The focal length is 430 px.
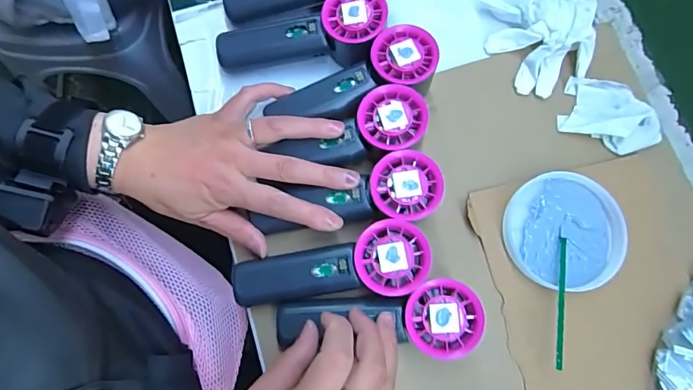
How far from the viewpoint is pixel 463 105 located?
1.347ft

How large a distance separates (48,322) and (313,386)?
14.1 cm

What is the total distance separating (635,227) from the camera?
386 millimetres

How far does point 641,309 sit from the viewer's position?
14.62 inches

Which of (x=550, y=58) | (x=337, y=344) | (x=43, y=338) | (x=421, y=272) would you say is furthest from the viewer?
(x=550, y=58)

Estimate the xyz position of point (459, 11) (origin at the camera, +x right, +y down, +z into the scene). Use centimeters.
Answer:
(11.5, -18.6, 43.7)

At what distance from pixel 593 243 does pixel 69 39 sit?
0.82 meters

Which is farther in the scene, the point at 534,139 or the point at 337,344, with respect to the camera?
the point at 534,139

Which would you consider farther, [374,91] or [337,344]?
[374,91]

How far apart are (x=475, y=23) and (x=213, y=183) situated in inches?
11.90

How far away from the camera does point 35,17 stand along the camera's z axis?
24.99 inches

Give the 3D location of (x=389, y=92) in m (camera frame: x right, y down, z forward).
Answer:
(0.036, -0.085, 0.357)

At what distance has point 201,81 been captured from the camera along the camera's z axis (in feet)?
1.34

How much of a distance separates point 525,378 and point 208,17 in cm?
44.0

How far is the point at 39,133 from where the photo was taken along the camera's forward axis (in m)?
0.32

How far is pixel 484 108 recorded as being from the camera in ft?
1.34

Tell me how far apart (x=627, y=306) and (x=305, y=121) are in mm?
318

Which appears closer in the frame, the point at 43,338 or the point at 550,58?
the point at 43,338

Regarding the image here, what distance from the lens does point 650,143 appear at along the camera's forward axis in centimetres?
39.4

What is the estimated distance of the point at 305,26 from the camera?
387 millimetres

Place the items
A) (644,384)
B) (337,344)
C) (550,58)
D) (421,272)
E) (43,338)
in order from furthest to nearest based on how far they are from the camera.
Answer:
1. (550,58)
2. (644,384)
3. (421,272)
4. (337,344)
5. (43,338)

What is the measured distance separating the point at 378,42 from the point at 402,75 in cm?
3.6

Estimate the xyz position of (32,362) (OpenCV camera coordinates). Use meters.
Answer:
(-0.135, 0.072, 0.185)
